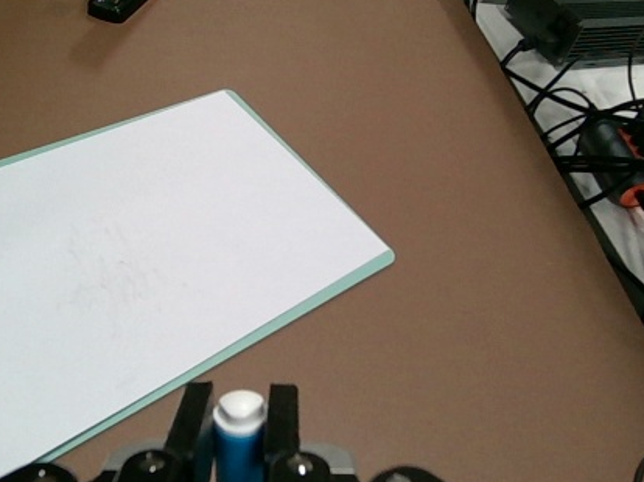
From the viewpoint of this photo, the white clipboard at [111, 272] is 38.2 centimetres away.
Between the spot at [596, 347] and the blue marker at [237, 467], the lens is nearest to the blue marker at [237, 467].
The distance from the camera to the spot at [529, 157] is 55.7 centimetres.
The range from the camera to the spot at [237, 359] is 36.5 centimetres.
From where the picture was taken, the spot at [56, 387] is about 32.8 centimetres away.
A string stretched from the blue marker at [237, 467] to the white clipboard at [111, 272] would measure 25.6 centimetres.
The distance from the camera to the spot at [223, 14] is 61.0 centimetres.
